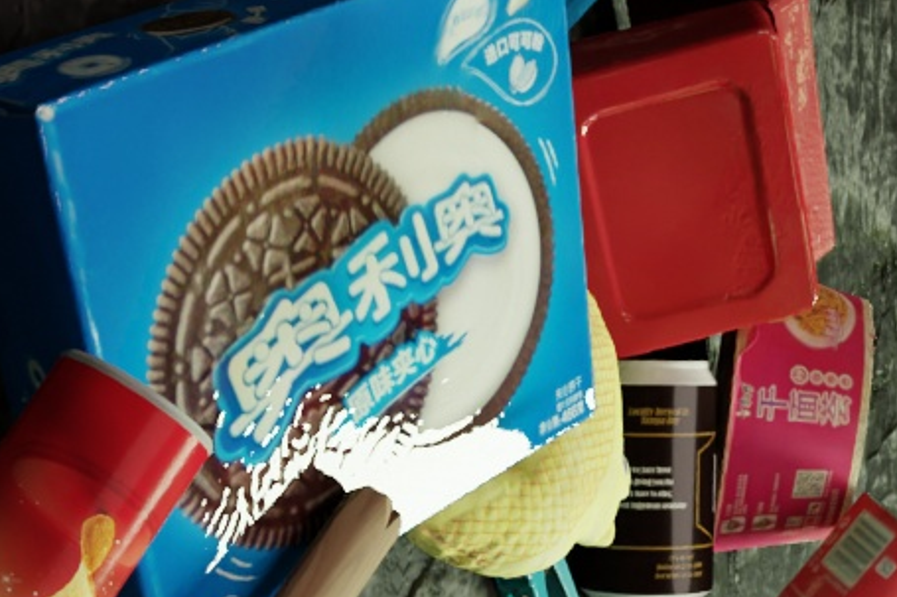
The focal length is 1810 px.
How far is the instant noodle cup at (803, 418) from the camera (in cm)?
102.6
